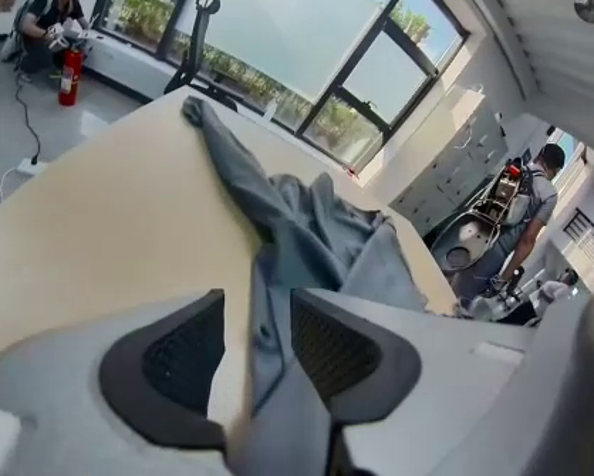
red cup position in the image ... Not found
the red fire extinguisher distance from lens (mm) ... 642
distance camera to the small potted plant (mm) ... Small potted plant not found
